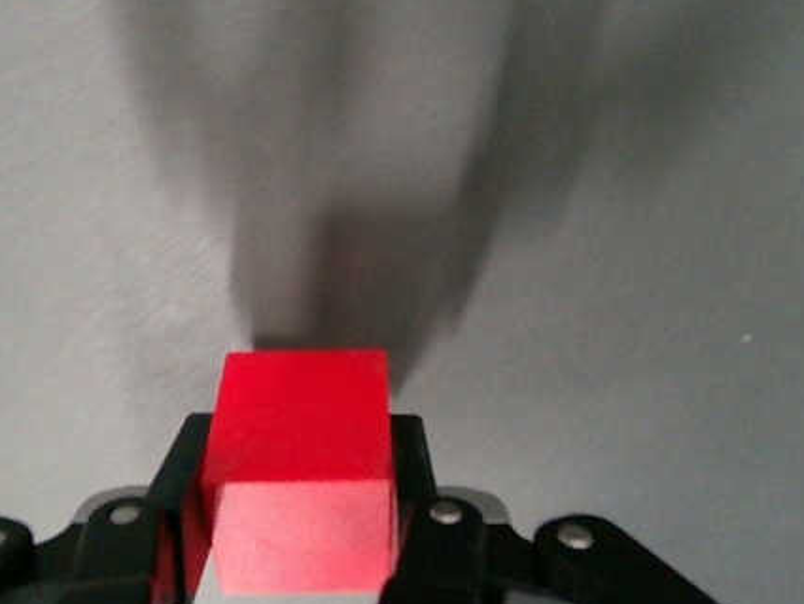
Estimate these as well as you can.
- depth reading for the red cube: 13.4 cm
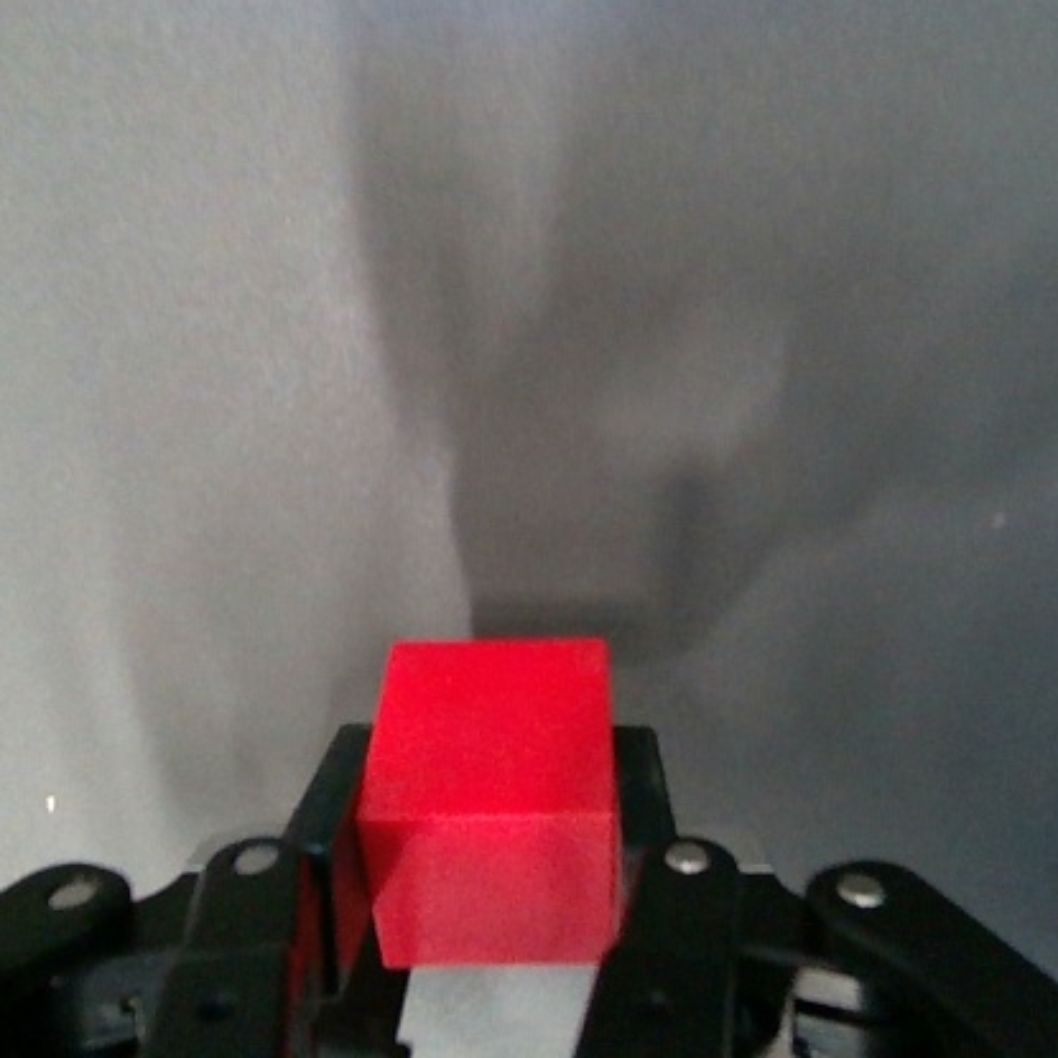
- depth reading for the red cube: 12.8 cm
